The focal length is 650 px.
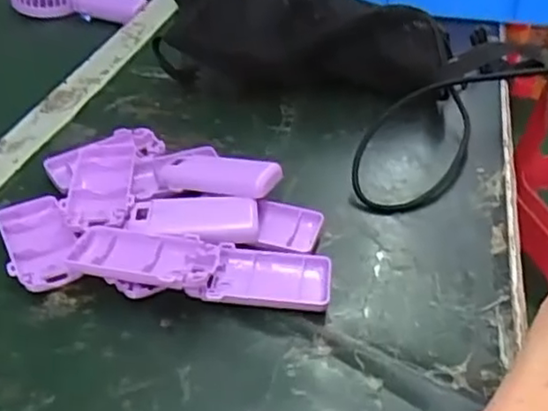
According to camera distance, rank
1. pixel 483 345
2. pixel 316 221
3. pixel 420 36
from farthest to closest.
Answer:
pixel 420 36, pixel 316 221, pixel 483 345

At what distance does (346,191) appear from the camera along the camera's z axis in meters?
0.526

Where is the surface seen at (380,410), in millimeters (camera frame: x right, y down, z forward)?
(58, 112, 357)

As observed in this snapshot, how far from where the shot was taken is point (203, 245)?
0.424 meters

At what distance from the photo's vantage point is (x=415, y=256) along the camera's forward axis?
18.00 inches

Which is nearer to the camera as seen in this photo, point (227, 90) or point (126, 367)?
point (126, 367)

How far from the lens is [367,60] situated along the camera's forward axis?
0.618m

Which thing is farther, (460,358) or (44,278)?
(44,278)

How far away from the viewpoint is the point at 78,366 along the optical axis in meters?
0.382

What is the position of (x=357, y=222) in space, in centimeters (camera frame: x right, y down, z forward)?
(6.3, 1.3, 48.9)

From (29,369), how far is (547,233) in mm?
1165

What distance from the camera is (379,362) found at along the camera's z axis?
0.379 metres

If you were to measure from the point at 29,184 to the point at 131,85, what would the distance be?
0.193 metres

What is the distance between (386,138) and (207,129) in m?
0.165

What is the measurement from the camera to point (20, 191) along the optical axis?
1.720 ft

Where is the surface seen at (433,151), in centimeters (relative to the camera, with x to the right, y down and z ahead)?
(14.2, -4.8, 57.8)

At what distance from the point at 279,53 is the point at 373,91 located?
98mm

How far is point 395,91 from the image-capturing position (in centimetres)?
62.7

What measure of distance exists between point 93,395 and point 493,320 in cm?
24.7

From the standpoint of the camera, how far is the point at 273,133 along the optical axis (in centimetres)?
59.3

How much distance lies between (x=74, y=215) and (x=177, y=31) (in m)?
0.263

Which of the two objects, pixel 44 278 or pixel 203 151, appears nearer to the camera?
pixel 44 278

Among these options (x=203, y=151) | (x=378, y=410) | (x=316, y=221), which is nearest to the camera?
(x=378, y=410)
